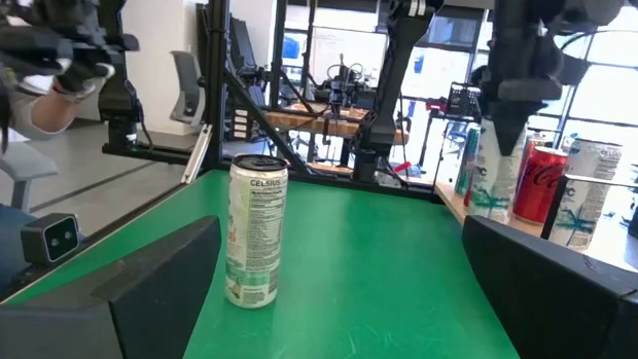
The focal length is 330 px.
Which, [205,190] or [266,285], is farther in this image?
[205,190]

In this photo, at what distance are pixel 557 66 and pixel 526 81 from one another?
0.128 ft

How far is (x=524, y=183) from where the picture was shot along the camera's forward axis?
0.569 meters

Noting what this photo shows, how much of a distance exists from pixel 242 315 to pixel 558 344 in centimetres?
33.5

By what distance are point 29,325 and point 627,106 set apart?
4.653 meters

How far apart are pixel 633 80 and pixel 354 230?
4.194 metres

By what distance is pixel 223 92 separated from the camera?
2.624 ft

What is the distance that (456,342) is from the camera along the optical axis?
356 mm

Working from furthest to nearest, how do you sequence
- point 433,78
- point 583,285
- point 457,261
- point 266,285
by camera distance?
1. point 433,78
2. point 457,261
3. point 266,285
4. point 583,285

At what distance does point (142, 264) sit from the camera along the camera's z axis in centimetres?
7.0

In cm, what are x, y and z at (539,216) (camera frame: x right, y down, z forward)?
(36.9, 6.2, 55.6)

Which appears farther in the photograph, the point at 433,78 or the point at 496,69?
the point at 433,78

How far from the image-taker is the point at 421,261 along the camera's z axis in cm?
51.8

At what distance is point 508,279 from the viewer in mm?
87

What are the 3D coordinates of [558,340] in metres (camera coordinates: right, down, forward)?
(0.052, 0.035, 0.073)

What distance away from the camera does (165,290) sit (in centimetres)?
7.3

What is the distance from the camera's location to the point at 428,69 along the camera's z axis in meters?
3.607

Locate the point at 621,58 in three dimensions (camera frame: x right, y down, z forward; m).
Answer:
(3.020, -1.214, 3.313)

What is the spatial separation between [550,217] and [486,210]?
9.6 cm

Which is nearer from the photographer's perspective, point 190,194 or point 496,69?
point 496,69

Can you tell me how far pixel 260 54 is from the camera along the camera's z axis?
11.884 ft

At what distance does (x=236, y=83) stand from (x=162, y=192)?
0.308 meters

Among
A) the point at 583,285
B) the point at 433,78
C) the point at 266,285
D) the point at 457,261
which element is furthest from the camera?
the point at 433,78
